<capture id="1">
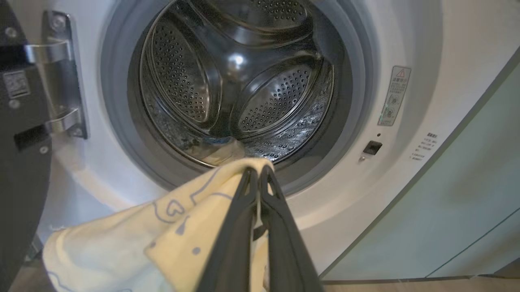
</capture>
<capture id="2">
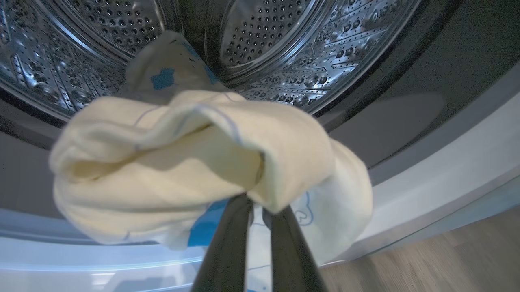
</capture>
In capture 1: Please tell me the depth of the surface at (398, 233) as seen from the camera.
approximately 427 millimetres
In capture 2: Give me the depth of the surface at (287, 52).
approximately 379 millimetres
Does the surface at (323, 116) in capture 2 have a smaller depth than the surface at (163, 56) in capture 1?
yes
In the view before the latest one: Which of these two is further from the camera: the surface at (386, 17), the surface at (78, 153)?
the surface at (78, 153)
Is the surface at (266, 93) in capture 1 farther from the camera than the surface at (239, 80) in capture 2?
yes
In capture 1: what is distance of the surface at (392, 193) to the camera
approximately 345 millimetres
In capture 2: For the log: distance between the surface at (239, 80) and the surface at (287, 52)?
approximately 107 millimetres
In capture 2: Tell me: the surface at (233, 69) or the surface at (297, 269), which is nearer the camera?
the surface at (297, 269)
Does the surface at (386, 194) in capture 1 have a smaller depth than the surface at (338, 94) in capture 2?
no
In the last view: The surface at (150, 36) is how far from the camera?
approximately 350 millimetres
